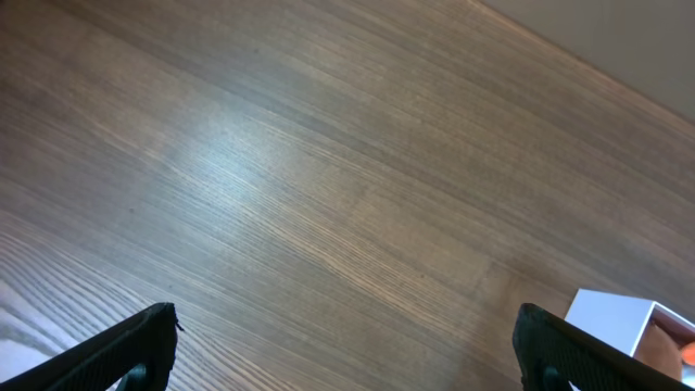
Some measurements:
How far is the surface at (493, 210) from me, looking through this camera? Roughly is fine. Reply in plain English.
The estimated depth of the surface at (493, 210) from the camera is 0.41 metres.

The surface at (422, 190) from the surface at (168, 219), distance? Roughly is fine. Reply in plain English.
The Euclidean distance from the surface at (422, 190) to the surface at (168, 219) measures 0.28 metres.

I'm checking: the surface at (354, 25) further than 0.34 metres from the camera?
yes

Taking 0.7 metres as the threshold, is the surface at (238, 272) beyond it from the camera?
no

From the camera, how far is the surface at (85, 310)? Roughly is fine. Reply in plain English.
Measured from the camera, the surface at (85, 310) is 0.36 metres away.

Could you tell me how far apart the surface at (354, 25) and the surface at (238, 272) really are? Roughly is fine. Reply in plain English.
The surface at (354, 25) and the surface at (238, 272) sit about 0.32 metres from each other.

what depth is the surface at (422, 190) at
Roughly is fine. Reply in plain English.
The surface at (422, 190) appears at a camera distance of 0.41 metres.

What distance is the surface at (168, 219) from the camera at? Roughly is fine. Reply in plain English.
The image puts the surface at (168, 219) at a depth of 0.38 metres.

